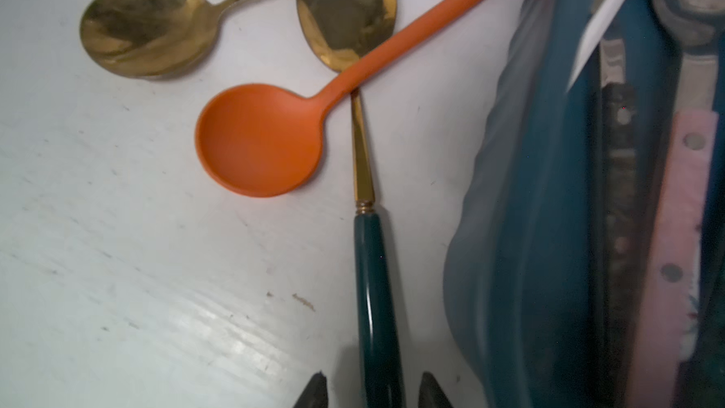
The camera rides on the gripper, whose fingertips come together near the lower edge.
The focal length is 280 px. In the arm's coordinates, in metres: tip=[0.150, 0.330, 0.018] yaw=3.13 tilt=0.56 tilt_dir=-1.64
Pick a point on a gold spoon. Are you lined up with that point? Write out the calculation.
Gold spoon: pixel (148, 31)
Where the gripper would land: (365, 384)
Error right in the picture: about -0.088 m
Error up in the picture: about 0.126 m
Picture right, in the arm's axes = (cos(yaw), sin(yaw)) = (cos(3.13), sin(3.13)) = (-1.000, 0.012)
Picture up, in the arm's axes = (-sin(yaw), cos(yaw)) = (-0.012, -1.000)
Move = error right * picture right + error up * picture up = -0.088 * (-1.000, 0.012) + 0.126 * (-0.012, -1.000) = (0.086, -0.127) m
New position = tip + move = (0.150, 0.330) + (0.086, -0.127) = (0.236, 0.203) m
Length of the move = sqrt(0.086^2 + (-0.127)^2) = 0.153 m
Lined up (within 0.02 m)? 0.153 >= 0.02, so no
